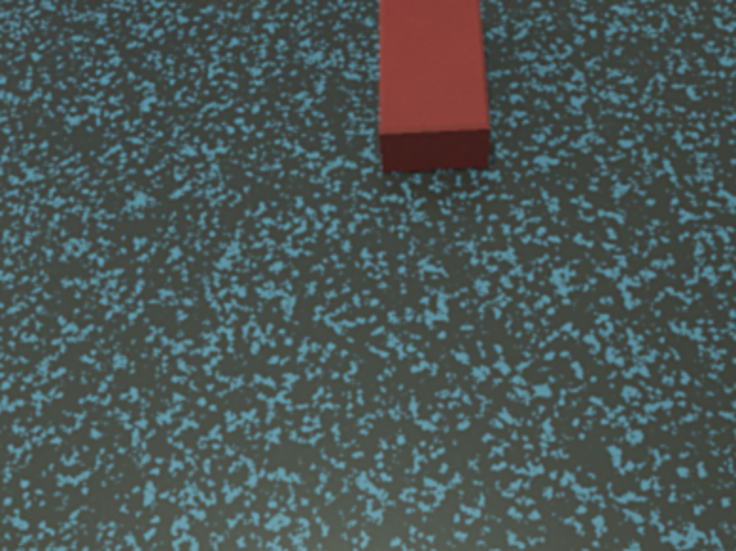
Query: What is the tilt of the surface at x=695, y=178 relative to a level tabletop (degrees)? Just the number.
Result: 0
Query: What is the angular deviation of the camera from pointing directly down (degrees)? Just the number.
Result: 35
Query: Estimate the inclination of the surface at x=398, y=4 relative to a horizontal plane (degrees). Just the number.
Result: 0
